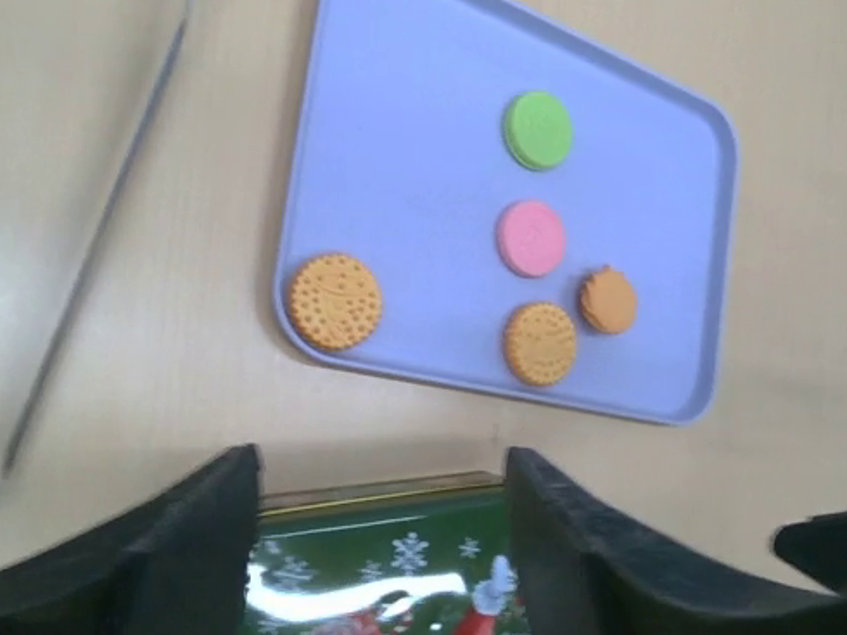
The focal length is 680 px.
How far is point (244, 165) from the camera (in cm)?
32.7
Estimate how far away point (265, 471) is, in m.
0.331
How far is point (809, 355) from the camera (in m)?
0.524
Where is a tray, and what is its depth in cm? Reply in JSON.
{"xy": [405, 175], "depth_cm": 36.5}
